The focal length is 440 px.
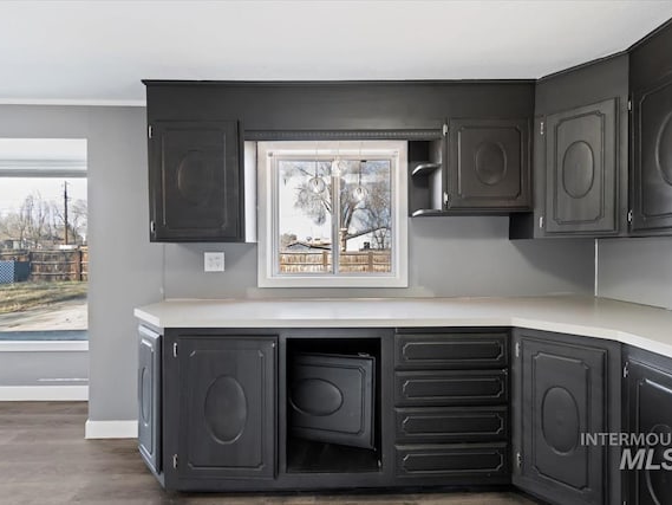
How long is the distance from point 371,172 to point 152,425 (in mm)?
1967

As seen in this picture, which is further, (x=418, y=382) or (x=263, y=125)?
(x=263, y=125)

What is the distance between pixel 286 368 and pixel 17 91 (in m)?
2.39

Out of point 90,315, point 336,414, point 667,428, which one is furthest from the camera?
point 90,315

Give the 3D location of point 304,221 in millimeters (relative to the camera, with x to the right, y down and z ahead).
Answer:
(-215, -209, 2986)

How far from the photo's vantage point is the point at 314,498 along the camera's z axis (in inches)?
86.1

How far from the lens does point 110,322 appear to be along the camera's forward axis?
291 cm

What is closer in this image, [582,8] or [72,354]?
[582,8]

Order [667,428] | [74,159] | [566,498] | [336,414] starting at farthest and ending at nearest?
[74,159], [336,414], [566,498], [667,428]

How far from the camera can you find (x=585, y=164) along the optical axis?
2231mm

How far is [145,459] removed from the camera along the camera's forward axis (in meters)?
2.35

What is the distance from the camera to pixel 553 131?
2357 mm

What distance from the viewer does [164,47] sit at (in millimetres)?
2101

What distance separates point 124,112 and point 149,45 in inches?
36.8

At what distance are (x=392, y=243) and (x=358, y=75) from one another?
1077 mm

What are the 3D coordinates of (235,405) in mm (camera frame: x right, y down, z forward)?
(-486, 741, 2142)

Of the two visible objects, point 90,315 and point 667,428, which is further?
point 90,315

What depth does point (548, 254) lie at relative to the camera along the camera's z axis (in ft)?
9.30

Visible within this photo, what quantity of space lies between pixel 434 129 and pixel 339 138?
54 cm

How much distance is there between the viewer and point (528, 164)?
245cm

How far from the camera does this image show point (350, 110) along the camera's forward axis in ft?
8.18

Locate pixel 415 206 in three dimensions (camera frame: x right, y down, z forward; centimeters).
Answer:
(51, -30, 282)

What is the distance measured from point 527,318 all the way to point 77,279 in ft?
11.5
